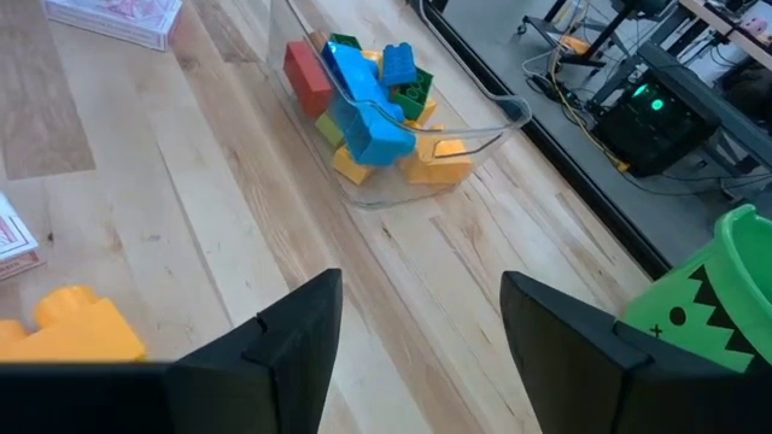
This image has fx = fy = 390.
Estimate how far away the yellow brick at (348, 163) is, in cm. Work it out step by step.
True size: about 3.5 cm
Edges: (335, 154), (366, 177)
Size in pixels = sqrt((366 - 335)^2 + (177 - 154)^2) = 39 px
Depth = focal length * true size / size in pixels = 390 * 3.5 / 39 = 35.0 cm
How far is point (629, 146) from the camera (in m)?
2.61
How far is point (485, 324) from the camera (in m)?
0.33
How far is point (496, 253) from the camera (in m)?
0.39
